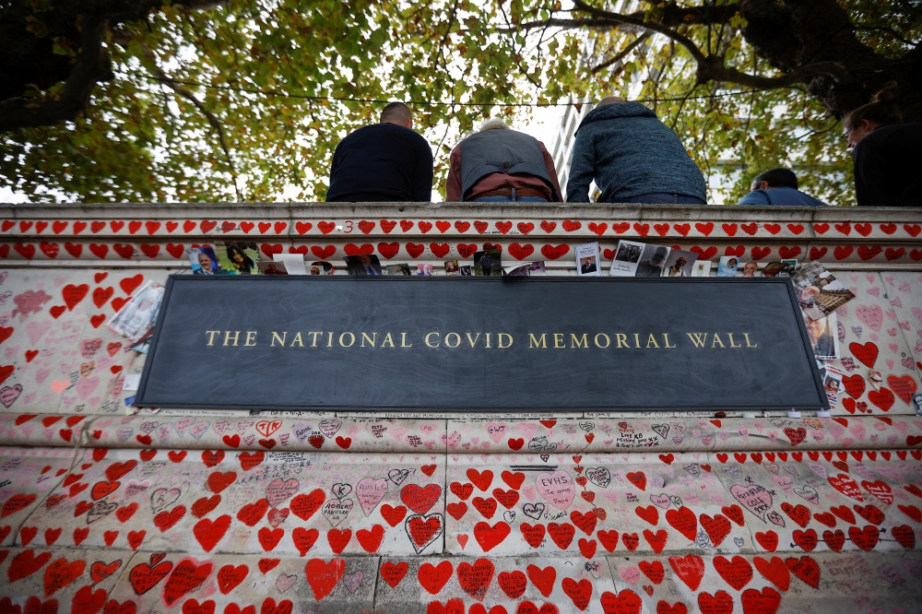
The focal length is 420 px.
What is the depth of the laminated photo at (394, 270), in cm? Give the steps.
Opposite edges: (382, 269), (410, 269)
True size ≈ 17.2 cm
Size in pixels = 410 - 382 = 28 px
Distance = focal length * true size / size in pixels = 420 * 17.2 / 28 = 258.0 cm
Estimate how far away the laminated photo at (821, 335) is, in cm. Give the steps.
Opposite edges: (833, 311), (833, 359)
True size ≈ 28.0 cm
Size in pixels = 359 - 311 = 48 px
Distance = focal length * true size / size in pixels = 420 * 28.0 / 48 = 245.0 cm
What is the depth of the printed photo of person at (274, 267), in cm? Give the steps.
Opposite edges: (258, 267), (285, 267)
True size ≈ 17.0 cm
Size in pixels = 285 - 258 = 27 px
Distance = focal length * true size / size in pixels = 420 * 17.0 / 27 = 264.4 cm
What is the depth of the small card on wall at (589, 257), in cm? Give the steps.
Opposite edges: (588, 243), (588, 276)
True size ≈ 20.2 cm
Size in pixels = 276 - 243 = 33 px
Distance = focal length * true size / size in pixels = 420 * 20.2 / 33 = 257.1 cm
